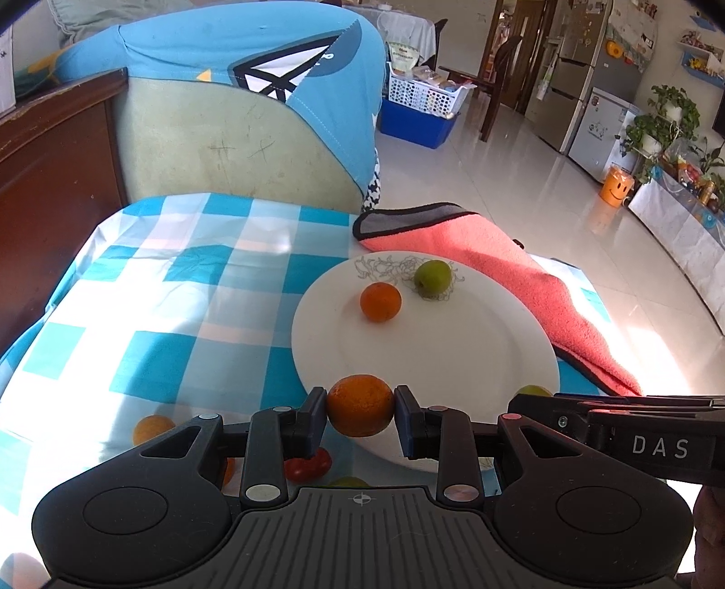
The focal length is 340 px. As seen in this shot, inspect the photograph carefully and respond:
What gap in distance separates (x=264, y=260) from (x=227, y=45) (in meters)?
0.231

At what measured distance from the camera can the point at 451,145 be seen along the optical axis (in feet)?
5.652

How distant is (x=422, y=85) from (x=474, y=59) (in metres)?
3.166

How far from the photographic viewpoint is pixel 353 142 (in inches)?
12.94

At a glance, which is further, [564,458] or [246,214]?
[246,214]

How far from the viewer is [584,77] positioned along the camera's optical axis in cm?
184.3

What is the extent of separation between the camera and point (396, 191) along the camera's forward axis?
3.815ft

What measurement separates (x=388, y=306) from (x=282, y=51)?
0.268m

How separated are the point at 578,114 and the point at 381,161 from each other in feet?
7.088

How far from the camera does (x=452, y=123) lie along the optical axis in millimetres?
1555

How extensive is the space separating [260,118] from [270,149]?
3.7 cm

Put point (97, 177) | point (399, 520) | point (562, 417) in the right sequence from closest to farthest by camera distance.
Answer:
point (399, 520) → point (562, 417) → point (97, 177)

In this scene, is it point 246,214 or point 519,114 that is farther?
point 519,114

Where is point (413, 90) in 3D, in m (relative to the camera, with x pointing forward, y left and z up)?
(1.398, -0.245, 1.100)

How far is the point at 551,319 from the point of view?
0.880 ft

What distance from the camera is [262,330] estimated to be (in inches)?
9.60

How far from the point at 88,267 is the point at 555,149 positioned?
3.317m

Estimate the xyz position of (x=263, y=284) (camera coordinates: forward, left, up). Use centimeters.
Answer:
(28.0, 8.5, 2.5)

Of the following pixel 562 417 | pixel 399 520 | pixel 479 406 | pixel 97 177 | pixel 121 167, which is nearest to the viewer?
pixel 399 520

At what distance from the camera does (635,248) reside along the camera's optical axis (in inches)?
54.47

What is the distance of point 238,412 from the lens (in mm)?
194

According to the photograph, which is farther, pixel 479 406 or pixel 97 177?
pixel 97 177

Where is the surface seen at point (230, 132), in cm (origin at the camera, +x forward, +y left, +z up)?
(31.1, 14.5, 19.6)
